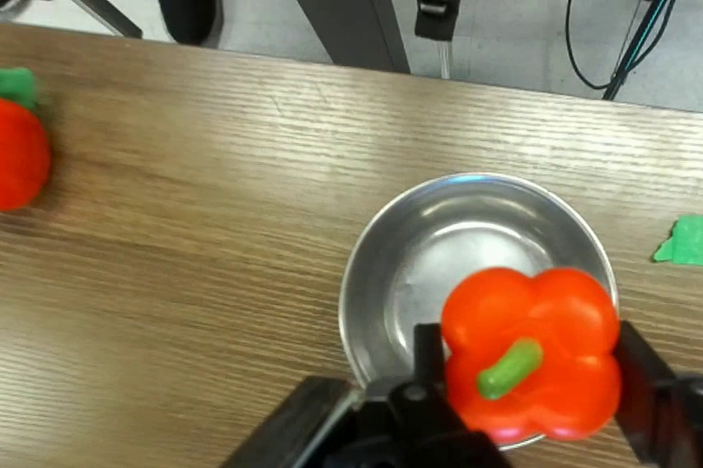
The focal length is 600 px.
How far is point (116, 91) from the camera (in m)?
0.321
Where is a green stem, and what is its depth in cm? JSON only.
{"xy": [509, 368], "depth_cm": 14.9}
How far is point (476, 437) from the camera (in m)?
0.103
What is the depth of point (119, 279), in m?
0.320
